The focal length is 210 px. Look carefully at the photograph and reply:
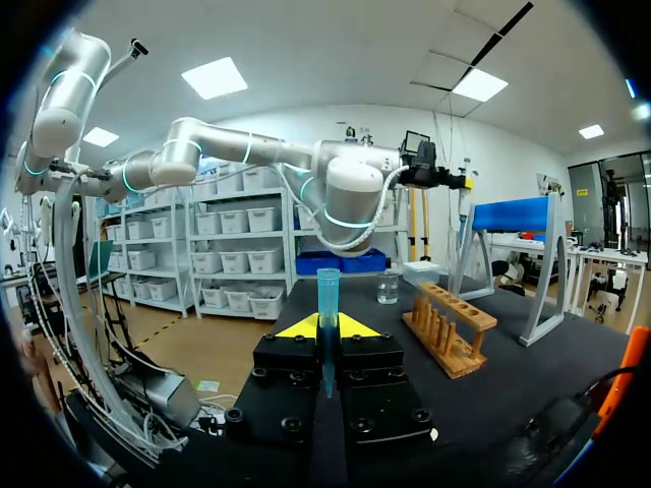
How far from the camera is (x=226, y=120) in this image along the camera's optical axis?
2.487m

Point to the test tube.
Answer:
[328, 290]

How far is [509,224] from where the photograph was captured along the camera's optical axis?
34.8cm

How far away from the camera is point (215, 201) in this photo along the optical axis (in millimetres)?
2367

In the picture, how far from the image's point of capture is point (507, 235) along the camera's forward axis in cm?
173.2

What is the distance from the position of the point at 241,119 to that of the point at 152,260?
7.860 feet

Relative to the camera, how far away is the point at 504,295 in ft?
1.534

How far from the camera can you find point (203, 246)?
2.493 meters

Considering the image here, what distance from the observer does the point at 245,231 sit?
2.132 m

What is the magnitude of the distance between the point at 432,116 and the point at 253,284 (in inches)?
130.54

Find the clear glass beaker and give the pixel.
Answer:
(387, 288)

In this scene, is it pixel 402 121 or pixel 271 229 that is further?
pixel 402 121

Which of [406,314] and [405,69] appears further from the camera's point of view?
[405,69]

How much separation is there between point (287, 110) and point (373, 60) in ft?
4.469

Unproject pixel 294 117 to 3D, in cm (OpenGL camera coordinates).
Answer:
(-46.8, 158.6, -249.5)

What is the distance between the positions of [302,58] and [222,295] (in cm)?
263.6

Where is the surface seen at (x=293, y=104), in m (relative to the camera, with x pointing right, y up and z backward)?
(-0.483, 1.769, -2.427)

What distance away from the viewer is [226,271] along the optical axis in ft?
6.794

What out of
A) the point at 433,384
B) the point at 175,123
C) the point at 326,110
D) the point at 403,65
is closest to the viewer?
the point at 433,384
